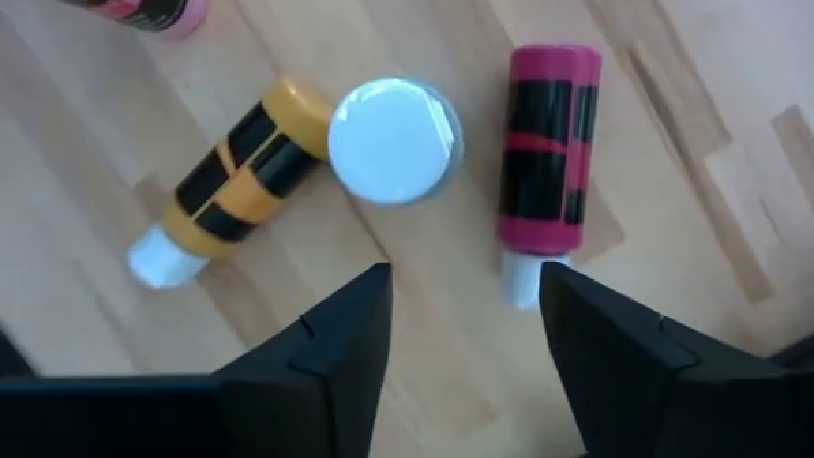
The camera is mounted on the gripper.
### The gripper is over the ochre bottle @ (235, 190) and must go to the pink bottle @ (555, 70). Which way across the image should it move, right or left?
right

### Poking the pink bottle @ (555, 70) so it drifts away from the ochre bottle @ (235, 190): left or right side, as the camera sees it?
left

